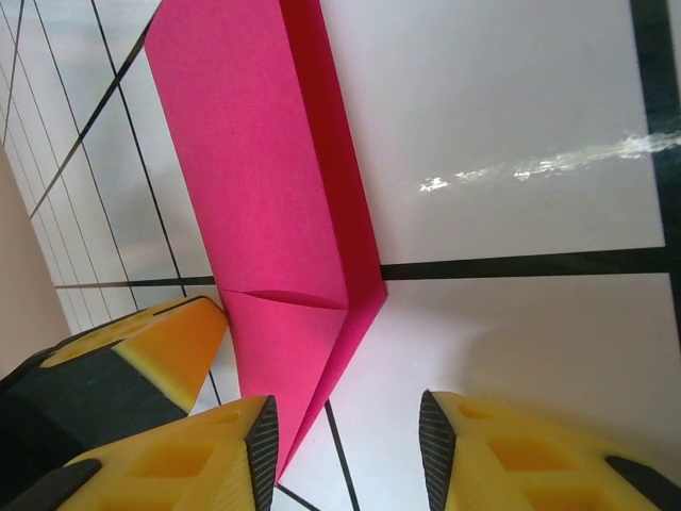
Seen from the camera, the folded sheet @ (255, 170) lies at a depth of 11.7 centimeters.
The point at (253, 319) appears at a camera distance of 14.7 centimeters.
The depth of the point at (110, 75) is 20.2 centimeters.
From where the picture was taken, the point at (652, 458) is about 7.0 centimeters away.
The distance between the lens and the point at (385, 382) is 11.6 centimeters.
